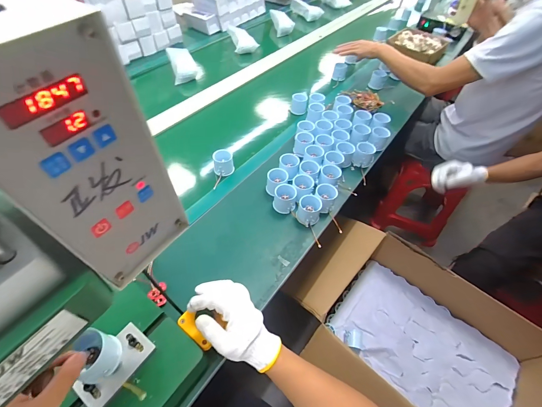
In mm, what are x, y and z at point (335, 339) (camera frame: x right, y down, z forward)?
(181, 377, 752)

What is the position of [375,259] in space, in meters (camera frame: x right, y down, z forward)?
(0.443, 0.237, 1.138)

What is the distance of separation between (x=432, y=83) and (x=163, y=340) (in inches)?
42.99

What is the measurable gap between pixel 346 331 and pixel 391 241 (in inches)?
14.22

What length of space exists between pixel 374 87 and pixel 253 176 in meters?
0.725

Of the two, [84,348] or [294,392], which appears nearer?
[84,348]

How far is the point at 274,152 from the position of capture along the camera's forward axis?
31.73 inches

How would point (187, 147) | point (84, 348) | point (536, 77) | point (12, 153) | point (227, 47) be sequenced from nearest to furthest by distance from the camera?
point (12, 153) < point (84, 348) < point (536, 77) < point (227, 47) < point (187, 147)

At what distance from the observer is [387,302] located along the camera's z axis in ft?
3.355

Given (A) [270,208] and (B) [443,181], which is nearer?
(A) [270,208]

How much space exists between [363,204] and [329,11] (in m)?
1.418

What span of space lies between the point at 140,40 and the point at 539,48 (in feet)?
4.667

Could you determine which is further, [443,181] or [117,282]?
[443,181]

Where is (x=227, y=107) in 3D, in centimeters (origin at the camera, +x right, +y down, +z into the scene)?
(-27.9, -62.3, 176.7)

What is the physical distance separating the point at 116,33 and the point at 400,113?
1.165 metres

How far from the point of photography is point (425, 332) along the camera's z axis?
3.141ft

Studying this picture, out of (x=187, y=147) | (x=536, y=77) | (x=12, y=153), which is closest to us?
(x=12, y=153)

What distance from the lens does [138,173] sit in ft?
0.627

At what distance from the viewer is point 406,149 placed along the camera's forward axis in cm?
130.6

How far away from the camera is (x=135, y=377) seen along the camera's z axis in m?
0.383

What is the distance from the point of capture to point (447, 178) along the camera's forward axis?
2.694 ft

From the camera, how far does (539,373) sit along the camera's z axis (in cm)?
80.3

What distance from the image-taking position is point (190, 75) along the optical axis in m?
1.066
